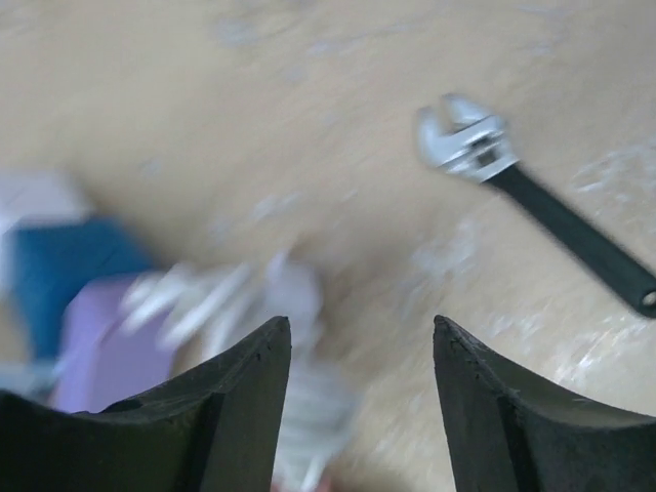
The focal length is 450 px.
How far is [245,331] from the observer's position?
20.0 cm

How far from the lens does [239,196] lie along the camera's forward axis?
312 mm

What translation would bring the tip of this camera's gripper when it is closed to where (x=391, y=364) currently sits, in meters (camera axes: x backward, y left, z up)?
(-0.143, -0.031, -0.050)

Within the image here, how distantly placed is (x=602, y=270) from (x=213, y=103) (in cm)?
27.5

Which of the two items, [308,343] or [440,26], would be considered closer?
[308,343]

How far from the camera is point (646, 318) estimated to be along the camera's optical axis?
0.829 feet

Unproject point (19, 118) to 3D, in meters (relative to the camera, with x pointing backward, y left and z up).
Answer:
(-0.350, 0.228, 0.095)

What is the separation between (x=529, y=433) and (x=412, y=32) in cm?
27.6

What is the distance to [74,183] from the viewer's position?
34.1 centimetres

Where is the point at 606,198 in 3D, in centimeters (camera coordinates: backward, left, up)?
(-25.6, -17.0, 2.9)

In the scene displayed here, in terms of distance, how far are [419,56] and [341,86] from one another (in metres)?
0.053

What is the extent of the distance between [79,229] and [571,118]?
305mm

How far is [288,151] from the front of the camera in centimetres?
30.2

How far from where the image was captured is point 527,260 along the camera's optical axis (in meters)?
0.268

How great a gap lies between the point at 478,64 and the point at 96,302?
10.11 inches

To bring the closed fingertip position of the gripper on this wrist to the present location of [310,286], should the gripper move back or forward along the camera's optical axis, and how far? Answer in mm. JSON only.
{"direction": "forward", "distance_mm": 105}

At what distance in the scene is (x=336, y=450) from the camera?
185 mm

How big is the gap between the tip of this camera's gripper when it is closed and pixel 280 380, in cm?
3.2

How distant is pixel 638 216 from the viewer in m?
0.252

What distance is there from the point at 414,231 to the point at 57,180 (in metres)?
0.238

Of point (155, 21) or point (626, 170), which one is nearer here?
point (626, 170)

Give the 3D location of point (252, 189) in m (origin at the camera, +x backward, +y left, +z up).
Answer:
(-0.309, 0.050, 0.039)

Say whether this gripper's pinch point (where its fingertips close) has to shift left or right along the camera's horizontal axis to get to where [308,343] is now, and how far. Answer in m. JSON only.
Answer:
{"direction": "left", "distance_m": 0.021}

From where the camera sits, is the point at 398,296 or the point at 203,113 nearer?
the point at 398,296

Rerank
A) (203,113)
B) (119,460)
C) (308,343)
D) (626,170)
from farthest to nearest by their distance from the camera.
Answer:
(203,113) → (626,170) → (308,343) → (119,460)

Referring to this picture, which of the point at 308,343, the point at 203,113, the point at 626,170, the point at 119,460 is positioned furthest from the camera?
the point at 203,113

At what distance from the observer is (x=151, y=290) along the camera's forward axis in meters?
0.220
